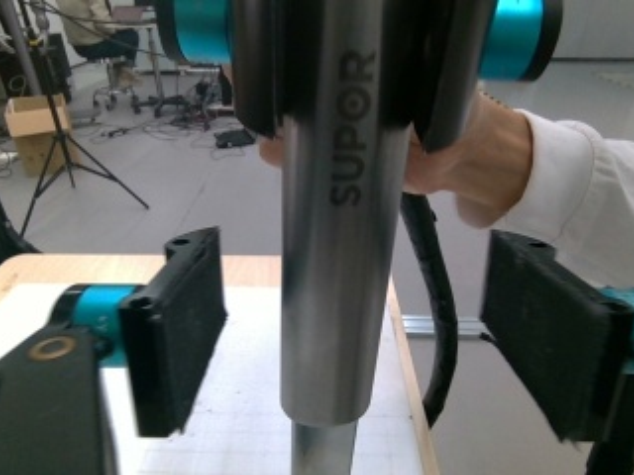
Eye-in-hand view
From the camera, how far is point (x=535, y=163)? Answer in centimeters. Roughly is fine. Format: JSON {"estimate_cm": 22}
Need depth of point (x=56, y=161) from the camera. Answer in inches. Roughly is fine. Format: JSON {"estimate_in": 89}
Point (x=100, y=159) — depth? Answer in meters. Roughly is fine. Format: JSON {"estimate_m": 2.73}
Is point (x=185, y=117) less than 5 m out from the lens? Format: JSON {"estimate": true}
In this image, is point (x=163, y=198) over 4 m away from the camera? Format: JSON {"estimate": false}
